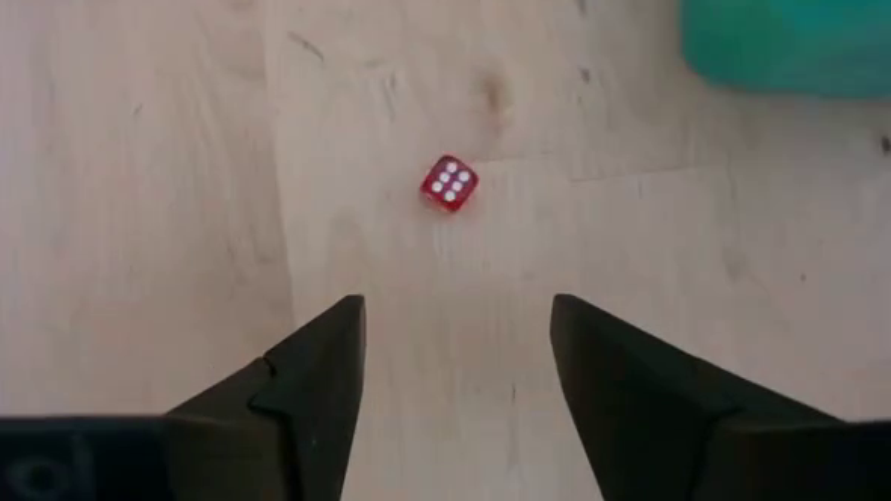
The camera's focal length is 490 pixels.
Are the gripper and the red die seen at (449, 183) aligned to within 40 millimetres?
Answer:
Yes
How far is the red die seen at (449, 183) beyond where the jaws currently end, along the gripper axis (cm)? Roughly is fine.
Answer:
~5 centimetres
